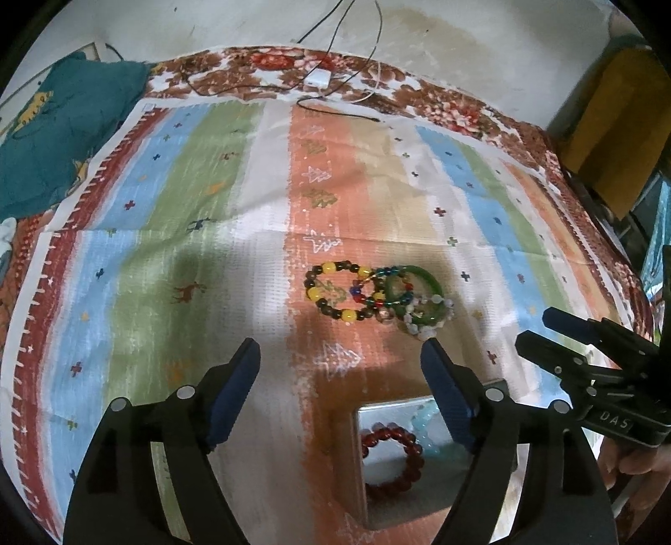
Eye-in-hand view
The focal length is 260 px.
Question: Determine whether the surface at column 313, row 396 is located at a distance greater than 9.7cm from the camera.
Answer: yes

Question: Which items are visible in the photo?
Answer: Several bracelets, a small box, a striped cloth, a floral bedspread, cables and a teal cloth item are visible.

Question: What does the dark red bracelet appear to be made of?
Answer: It appears to be made of round, shiny beads.

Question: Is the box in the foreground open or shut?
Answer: It is open.

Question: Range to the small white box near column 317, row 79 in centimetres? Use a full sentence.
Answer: From the viewpoint of this photo, the small white box near column 317, row 79 is 57.8cm away.

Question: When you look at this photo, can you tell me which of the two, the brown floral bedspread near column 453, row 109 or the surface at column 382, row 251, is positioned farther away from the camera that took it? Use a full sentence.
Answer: As for the brown floral bedspread near column 453, row 109 and the surface at column 382, row 251, the farther away is the brown floral bedspread near column 453, row 109.

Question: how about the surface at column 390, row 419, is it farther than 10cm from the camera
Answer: yes

